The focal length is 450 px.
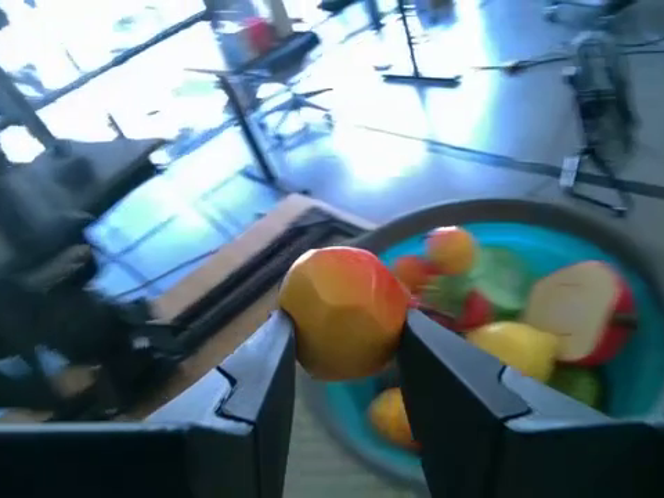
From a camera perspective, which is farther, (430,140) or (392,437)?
(430,140)

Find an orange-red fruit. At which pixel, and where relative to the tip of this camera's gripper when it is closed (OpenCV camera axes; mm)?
[340, 311], offset (-3, -6, -16)

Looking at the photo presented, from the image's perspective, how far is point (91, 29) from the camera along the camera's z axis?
3049 millimetres

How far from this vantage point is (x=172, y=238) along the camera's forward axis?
2.730 meters

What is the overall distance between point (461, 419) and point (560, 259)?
248 mm

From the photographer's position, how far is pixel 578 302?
0.242 meters

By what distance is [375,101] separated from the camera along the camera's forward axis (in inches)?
131.41

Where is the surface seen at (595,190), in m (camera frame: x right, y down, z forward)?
(1.053, -0.236, 1.838)

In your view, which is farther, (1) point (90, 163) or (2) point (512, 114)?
(2) point (512, 114)

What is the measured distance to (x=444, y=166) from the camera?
7.775ft

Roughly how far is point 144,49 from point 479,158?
256.6 cm

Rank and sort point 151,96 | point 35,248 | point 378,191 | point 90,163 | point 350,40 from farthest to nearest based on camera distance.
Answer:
point 350,40, point 151,96, point 378,191, point 90,163, point 35,248

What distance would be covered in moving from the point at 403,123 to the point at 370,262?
295.3 centimetres

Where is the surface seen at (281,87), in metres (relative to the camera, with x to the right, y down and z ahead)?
(-0.414, -1.309, 3.612)

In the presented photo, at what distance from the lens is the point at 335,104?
352.1 cm

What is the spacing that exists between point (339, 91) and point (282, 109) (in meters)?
0.510

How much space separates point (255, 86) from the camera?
3539mm

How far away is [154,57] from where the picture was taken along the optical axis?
10.891ft
